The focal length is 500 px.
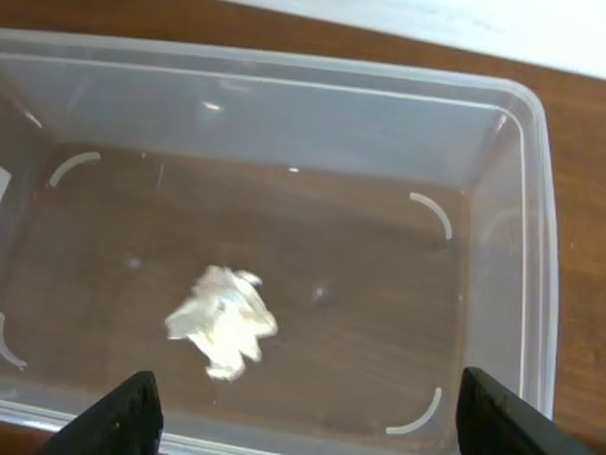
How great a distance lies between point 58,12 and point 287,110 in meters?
0.26

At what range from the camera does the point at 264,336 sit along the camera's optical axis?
0.30 metres

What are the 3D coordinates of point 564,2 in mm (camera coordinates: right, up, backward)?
(166, 143, -308)

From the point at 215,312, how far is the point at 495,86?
193mm

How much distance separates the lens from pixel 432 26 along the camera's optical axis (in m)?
0.36

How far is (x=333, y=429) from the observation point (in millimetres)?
276

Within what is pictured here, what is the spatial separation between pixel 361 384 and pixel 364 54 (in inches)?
9.45

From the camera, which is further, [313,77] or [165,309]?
[165,309]

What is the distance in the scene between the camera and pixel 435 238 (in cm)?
31.4

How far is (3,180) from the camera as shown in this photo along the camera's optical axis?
1.054 ft

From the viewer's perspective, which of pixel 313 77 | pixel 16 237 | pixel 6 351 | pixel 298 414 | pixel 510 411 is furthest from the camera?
pixel 16 237

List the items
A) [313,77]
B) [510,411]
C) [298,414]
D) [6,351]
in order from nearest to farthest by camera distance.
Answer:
[510,411]
[313,77]
[298,414]
[6,351]

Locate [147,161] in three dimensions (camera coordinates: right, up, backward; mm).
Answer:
(-109, 47, -350)

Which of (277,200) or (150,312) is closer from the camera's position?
(150,312)

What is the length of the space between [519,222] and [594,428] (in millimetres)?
135

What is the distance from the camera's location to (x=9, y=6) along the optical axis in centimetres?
42.2

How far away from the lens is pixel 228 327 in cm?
29.3

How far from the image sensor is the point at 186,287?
0.31 m

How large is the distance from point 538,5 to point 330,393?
0.28 m

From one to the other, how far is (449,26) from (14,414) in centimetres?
34.9

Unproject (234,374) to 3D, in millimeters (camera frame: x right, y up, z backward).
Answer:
(-40, -86, -292)

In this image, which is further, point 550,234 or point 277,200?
point 277,200

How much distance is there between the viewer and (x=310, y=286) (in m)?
0.31
